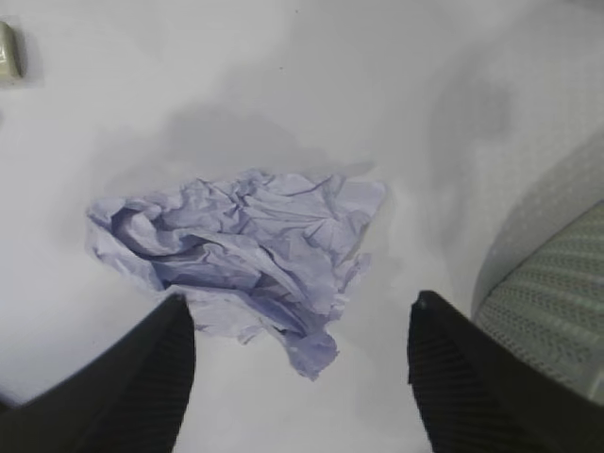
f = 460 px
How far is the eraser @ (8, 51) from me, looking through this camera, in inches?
Approximately 7.4 in.
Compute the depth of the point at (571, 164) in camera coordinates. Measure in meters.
I'd say 0.243 m.
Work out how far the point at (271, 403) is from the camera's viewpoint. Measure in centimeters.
It's about 22.5 cm away.
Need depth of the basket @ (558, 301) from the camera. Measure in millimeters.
Somewhere near 184 mm.
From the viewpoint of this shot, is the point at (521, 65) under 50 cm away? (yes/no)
Yes.
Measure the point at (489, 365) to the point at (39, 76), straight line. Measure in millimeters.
Somewhere around 203 mm.
